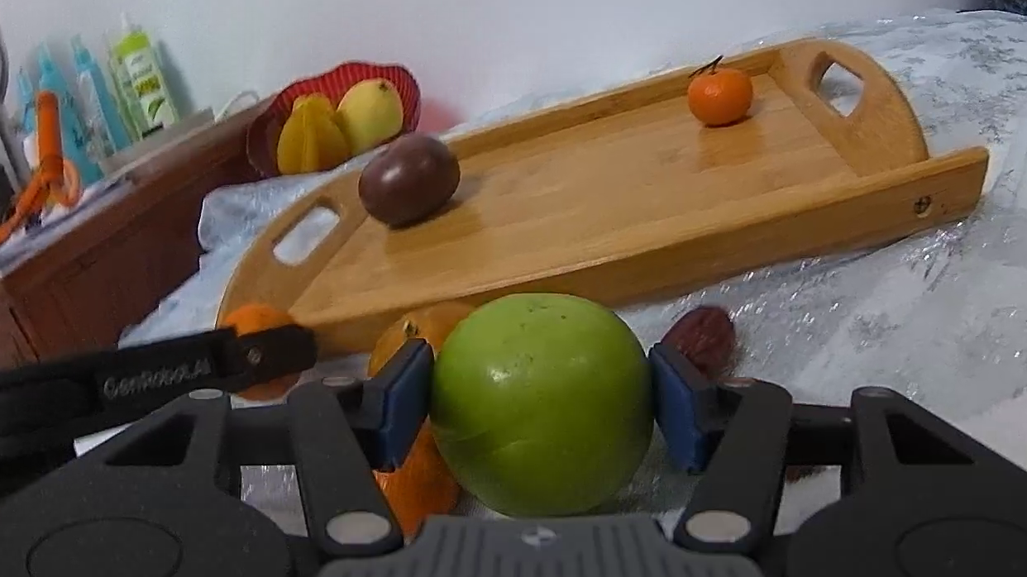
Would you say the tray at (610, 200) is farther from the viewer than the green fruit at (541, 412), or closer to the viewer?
farther
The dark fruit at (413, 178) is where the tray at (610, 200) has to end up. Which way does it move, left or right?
left
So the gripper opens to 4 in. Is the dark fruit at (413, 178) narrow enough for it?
yep
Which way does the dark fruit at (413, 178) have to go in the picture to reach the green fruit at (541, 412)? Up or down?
down
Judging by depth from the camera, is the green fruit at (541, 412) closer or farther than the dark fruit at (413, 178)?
closer
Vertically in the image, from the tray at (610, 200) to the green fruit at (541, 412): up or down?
down
